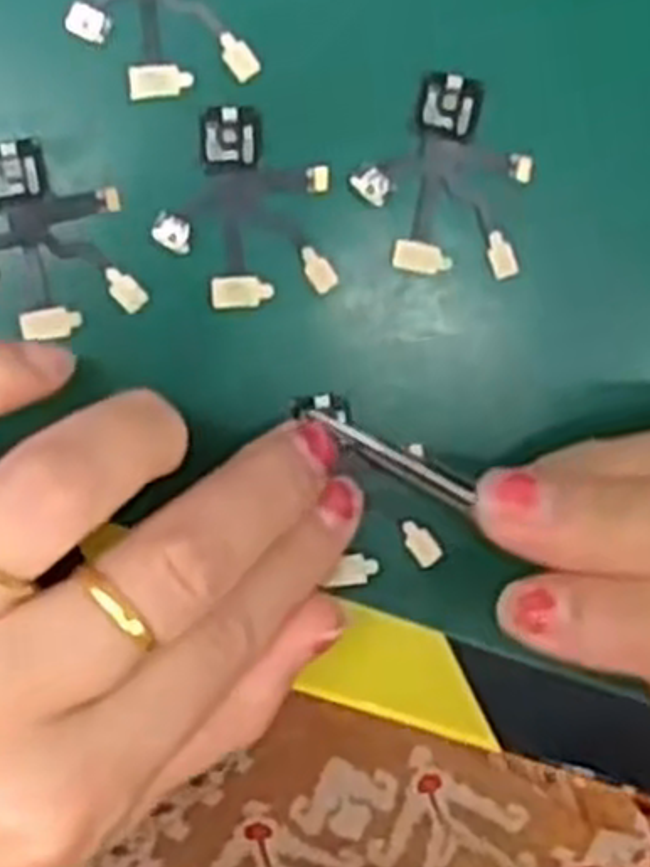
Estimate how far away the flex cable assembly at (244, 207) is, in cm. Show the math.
Endpoints: (244, 105), (244, 310)
True span ≈ 3.7 cm
Apparent span = 310 − 105 = 205 px
Focal length ≈ 1290 px
Depth = focal length × true span ÷ apparent span = 1290 × 3.7 ÷ 205 = 23.3 cm
